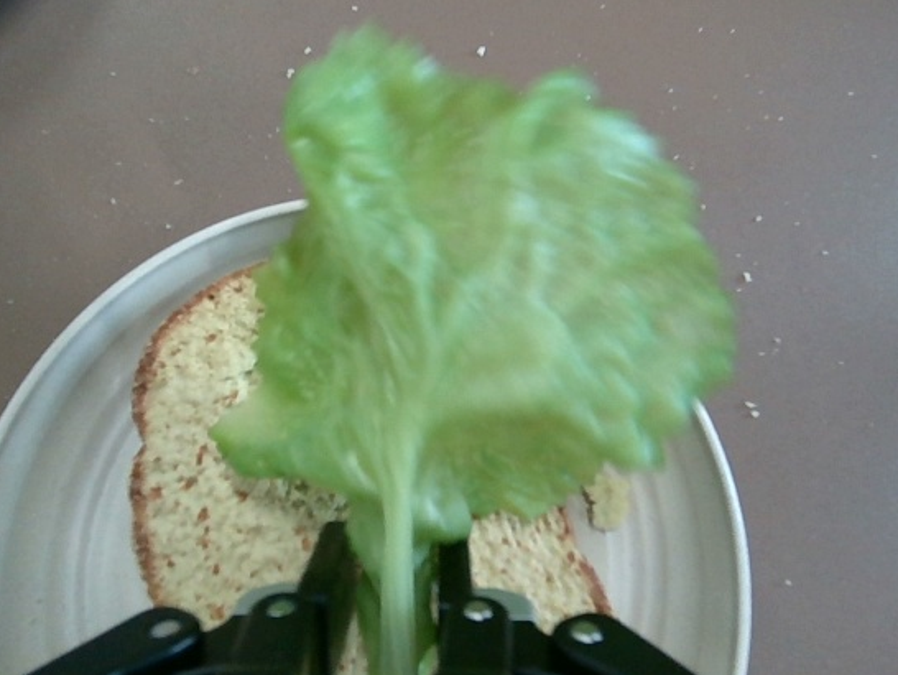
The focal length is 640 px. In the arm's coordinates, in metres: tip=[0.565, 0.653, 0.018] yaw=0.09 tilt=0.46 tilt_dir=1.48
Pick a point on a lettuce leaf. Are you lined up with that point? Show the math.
Lettuce leaf: pixel (486, 298)
Going straight down, the gripper lands at: (398, 563)
Offset right in the image ≈ 0.016 m
Offset up in the image ≈ 0.051 m
Image right, in the arm's axes = (cos(yaw), sin(yaw)) = (cos(0.09), sin(0.09)) = (0.996, 0.090)
Image up, in the arm's axes = (-sin(yaw), cos(yaw)) = (-0.090, 0.996)
Move = offset right · image right + offset up · image up = 0.016 · (0.996, 0.090) + 0.051 · (-0.090, 0.996) = (0.011, 0.052) m
Goal = tip + move = (0.565, 0.653) + (0.011, 0.052) = (0.576, 0.705) m
Length of the move = √(0.011² + 0.052²) = 0.053 m
Lined up (within 0.02 m)? 0.053 ≥ 0.02, so no
